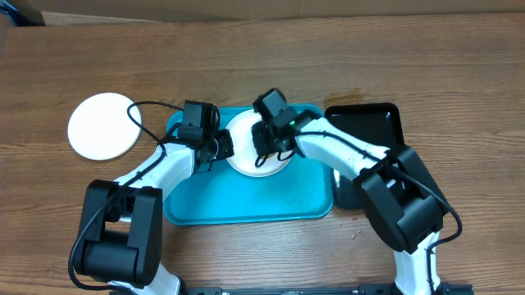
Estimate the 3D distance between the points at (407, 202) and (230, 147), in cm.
42.9
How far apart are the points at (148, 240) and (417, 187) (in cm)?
36.8
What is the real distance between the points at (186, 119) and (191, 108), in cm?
2.3
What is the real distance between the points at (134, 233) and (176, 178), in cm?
15.4
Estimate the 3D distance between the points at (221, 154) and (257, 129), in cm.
10.0
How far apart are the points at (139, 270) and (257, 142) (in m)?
0.44
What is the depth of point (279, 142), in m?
0.70
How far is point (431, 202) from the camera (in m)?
0.51
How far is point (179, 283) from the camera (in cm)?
69.0
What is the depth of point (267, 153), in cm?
84.1
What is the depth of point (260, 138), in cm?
84.0
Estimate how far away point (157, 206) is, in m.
0.47
